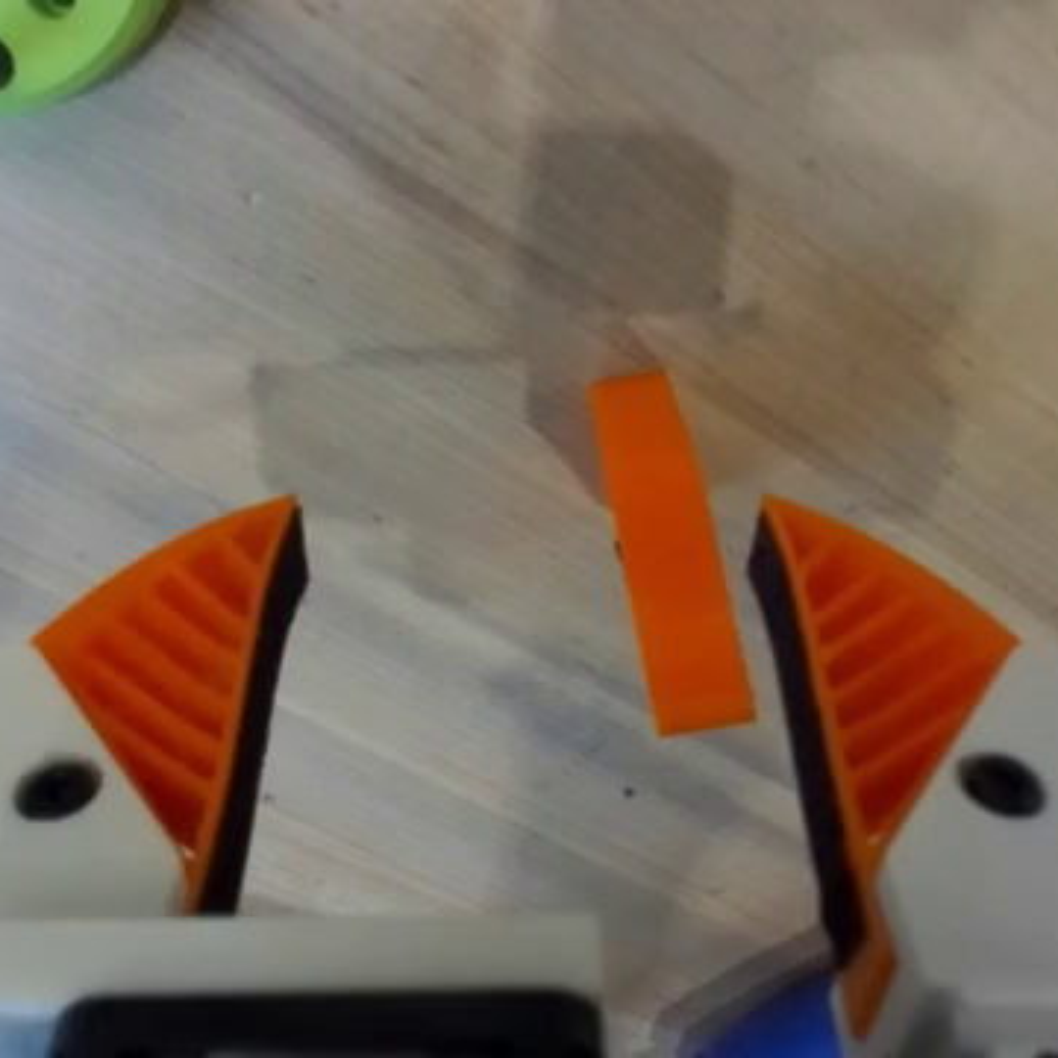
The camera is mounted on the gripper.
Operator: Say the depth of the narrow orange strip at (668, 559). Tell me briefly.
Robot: Estimated at 218 mm.
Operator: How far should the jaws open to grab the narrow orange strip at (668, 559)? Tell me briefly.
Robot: About 20 mm.
